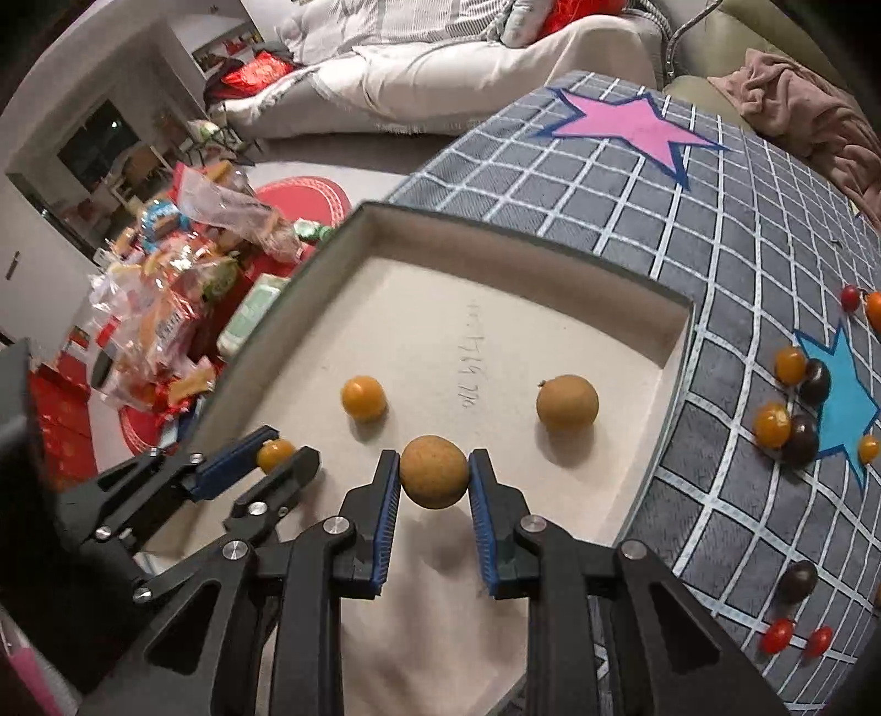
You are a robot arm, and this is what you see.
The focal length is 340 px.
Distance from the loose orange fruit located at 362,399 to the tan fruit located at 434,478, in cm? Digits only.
6.4
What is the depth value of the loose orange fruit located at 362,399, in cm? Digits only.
15.6
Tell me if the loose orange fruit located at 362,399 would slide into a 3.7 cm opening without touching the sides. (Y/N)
Y
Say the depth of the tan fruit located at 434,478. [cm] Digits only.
10.5
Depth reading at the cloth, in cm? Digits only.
20.5
